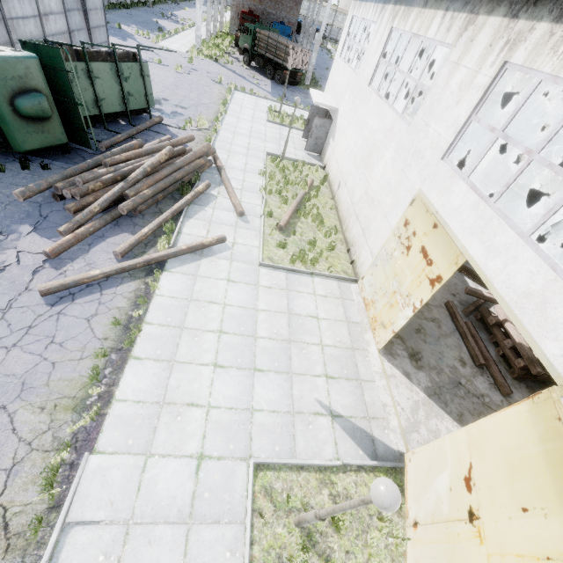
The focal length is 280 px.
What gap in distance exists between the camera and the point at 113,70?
44.1ft

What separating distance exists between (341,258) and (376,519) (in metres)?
8.30

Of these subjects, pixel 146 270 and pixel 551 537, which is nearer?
pixel 551 537

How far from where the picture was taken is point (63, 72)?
10.1 metres

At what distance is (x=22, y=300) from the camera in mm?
7008

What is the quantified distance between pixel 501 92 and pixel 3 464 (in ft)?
105

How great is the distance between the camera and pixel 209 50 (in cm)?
3275

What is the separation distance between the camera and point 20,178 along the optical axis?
10047 mm

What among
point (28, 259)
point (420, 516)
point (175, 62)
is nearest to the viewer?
point (420, 516)

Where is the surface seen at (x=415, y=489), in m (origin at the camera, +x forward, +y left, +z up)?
(5.83, -2.78, -4.31)

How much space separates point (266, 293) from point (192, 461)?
5.01 metres

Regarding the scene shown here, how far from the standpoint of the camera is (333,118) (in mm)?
17344

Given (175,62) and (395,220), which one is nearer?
(395,220)

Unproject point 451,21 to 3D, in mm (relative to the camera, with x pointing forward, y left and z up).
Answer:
(7727, -4672, 7135)

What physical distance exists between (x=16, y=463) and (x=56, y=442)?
0.58 metres

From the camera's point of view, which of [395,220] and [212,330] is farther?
[395,220]

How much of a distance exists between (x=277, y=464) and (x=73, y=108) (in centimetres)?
1417

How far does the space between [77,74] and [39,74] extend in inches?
130

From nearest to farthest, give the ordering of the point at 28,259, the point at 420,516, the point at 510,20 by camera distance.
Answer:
the point at 420,516 < the point at 510,20 < the point at 28,259

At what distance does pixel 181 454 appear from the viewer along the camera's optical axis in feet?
18.6

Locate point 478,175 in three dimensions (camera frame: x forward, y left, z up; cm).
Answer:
(2355, -1652, 887)

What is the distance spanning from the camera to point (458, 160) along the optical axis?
23047 millimetres

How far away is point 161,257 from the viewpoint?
8.82m
